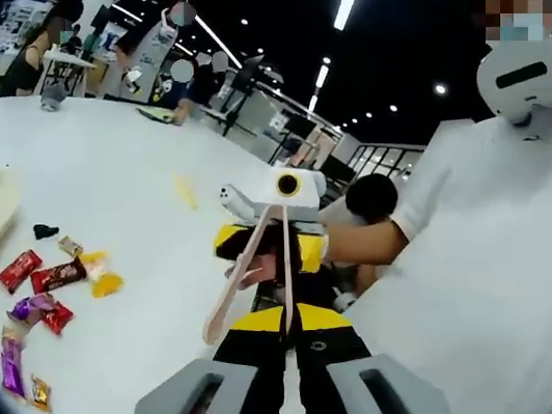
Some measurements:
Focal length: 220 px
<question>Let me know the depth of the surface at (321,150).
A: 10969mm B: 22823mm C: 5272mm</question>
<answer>C</answer>
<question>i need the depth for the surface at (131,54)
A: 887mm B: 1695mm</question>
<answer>A</answer>
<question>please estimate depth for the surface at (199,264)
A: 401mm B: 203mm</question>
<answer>A</answer>
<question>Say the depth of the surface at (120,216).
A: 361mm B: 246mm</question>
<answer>A</answer>
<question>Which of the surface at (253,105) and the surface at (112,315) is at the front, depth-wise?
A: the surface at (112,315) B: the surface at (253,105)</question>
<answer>A</answer>
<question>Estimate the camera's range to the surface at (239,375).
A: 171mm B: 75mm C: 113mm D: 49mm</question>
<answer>D</answer>
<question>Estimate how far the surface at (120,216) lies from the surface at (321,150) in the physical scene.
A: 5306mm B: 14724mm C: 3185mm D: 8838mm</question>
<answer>A</answer>
